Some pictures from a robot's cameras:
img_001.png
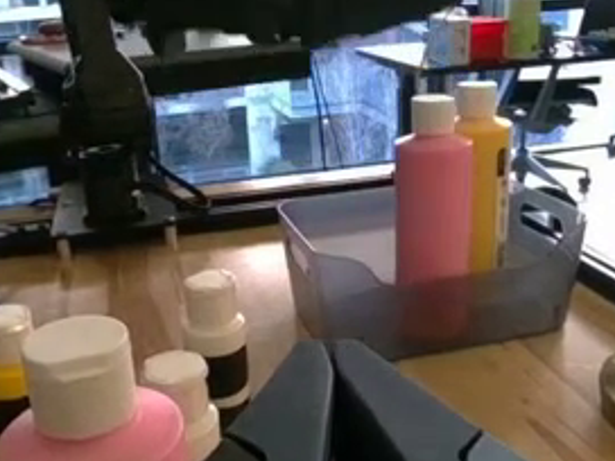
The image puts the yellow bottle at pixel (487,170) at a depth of 51 cm.
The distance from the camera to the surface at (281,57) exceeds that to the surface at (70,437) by 105 cm.
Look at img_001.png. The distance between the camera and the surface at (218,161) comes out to 347 cm.
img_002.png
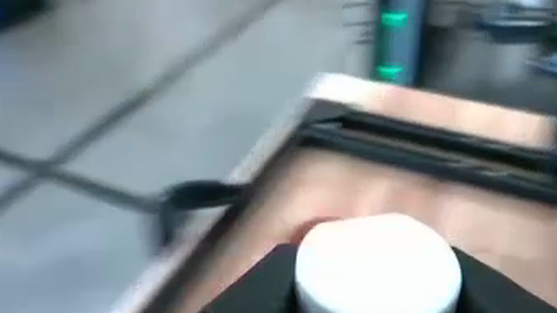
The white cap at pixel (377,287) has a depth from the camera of 8 cm.
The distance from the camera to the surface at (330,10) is 330 cm.
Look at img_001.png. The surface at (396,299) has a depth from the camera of 48 cm.
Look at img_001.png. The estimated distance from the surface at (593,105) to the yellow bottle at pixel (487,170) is 331 cm.
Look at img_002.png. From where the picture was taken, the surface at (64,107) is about 244 cm away.
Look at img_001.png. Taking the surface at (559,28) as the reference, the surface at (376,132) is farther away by 65 cm.
